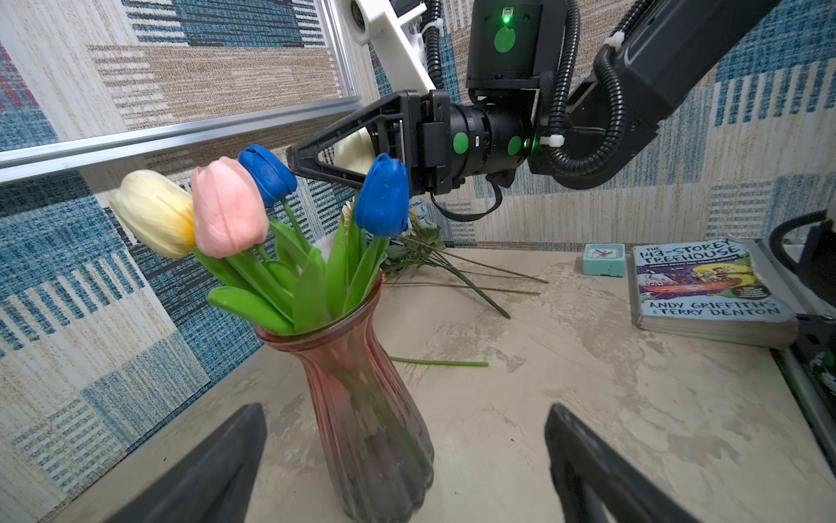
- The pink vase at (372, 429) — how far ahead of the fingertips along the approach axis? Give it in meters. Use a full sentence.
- Moving straight along its axis, the tool tip reaches the level of the pink vase at (372, 429) after 0.090 m.
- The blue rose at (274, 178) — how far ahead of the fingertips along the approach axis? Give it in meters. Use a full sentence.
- Moving straight along its axis, the tool tip reaches the level of the blue rose at (274, 178) after 0.156 m.
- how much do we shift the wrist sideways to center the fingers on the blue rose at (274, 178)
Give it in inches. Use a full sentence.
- The lateral move that lines the hand up with the blue rose at (274, 178) is 3.6 in to the left.
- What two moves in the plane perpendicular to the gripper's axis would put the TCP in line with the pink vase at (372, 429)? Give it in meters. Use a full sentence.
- Aligning the claw with the pink vase at (372, 429) in the gripper frame takes 0.021 m to the left and 0.137 m down.
